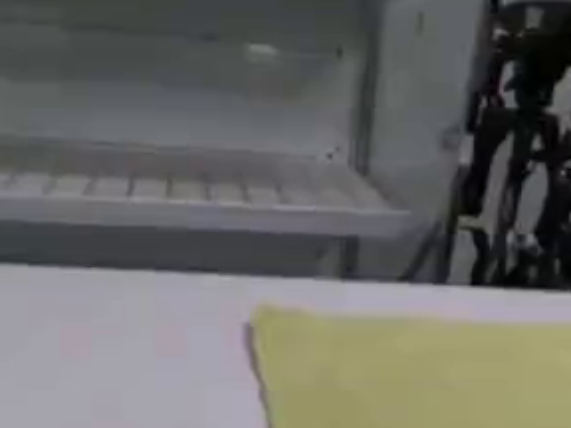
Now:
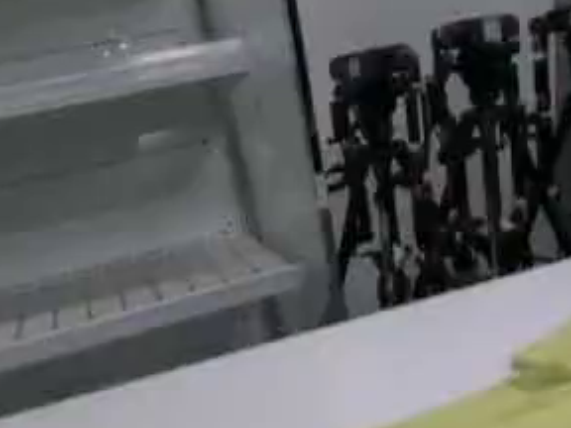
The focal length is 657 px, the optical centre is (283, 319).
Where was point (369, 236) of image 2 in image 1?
[477, 211]
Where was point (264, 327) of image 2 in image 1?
[338, 267]
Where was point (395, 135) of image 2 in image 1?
[551, 108]
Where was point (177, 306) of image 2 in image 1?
[262, 214]
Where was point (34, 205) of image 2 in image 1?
[142, 62]
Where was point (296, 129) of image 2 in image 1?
[462, 63]
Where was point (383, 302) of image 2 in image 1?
[475, 281]
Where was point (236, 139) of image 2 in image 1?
[376, 59]
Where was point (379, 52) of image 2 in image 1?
out of view
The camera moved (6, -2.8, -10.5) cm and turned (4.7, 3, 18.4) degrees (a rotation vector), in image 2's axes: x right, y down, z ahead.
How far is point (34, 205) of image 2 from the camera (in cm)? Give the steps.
Same point in image 1: (142, 62)
Lens distortion: small
With the camera's turn undone = (142, 62) rotated by (-4.7, -3, -18.4) degrees = (45, 180)
Disparity in y = 180 − 205 = -25 px
Pixels from centre = 180 − 319 = -139 px
Depth = (focal length × move down − pixels from centre × move ahead) / disparity = (657 × (-2.8) − (-139) × (-10.5)) / (-25) = (-1839.6 − 1459.5) / (-25) = -3299.1 / (-25) = 132.0 cm
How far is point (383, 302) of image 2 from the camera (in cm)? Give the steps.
Same point in image 1: (475, 281)
Lens distortion: small
With the camera's turn undone = (475, 281) rotated by (-4.7, -3, -18.4) degrees = (425, 282)
Disparity in x = 425 − 383 = 42 px
Pixels from centre = 425 − 283 = 142 px
Depth = (focal length × move right − pixels from centre × move ahead) / disparity = (657 × 6 − 142 × (-10.5)) / 42 = (3942 − (-1491)) / 42 = 5433 / 42 = 129.4 cm
